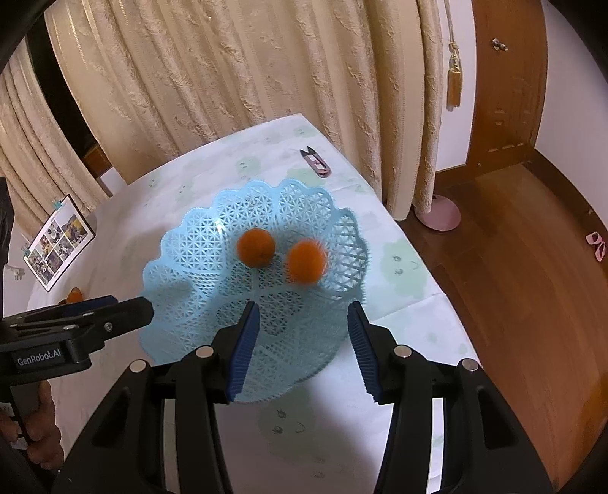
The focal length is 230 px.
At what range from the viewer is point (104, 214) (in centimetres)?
47.3

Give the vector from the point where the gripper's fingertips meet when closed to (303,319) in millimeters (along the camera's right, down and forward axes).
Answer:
(0, 23, 65)

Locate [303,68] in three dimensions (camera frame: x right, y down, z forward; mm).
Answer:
(7, -564, 571)

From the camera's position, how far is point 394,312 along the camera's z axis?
18.2 centimetres

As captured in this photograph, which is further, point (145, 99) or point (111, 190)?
point (111, 190)

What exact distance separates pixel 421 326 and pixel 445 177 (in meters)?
1.339

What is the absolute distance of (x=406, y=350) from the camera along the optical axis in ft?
0.246

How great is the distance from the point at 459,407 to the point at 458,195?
4.865 ft

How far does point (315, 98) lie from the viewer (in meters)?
0.651

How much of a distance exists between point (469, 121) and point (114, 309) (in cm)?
147.4

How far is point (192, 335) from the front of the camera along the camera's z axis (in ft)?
0.629

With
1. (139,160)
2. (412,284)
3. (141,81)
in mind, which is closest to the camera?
(412,284)

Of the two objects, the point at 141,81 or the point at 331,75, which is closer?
the point at 141,81

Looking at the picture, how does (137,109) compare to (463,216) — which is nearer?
(137,109)

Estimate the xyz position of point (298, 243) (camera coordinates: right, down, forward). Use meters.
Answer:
(-0.002, -0.005, 0.208)

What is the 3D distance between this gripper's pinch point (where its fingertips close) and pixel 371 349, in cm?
5.4

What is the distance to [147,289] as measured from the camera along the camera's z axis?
0.192 m

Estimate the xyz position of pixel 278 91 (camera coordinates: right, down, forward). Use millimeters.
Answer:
(-75, -519, 642)

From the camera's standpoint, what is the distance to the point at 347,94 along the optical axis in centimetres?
65.0

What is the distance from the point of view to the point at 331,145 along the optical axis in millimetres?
370

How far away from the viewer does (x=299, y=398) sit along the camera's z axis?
0.156 m

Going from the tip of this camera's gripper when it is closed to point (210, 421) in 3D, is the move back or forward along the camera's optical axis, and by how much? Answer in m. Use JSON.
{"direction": "back", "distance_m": 0.082}

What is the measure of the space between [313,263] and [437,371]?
141 millimetres

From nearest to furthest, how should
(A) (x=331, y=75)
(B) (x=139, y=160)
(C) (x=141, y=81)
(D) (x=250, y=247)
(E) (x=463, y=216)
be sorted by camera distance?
(D) (x=250, y=247)
(C) (x=141, y=81)
(A) (x=331, y=75)
(B) (x=139, y=160)
(E) (x=463, y=216)

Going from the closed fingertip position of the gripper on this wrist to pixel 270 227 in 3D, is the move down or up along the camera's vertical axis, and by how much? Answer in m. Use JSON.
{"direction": "up", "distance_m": 0.060}

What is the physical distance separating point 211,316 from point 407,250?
0.207 meters

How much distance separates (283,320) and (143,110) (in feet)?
2.212
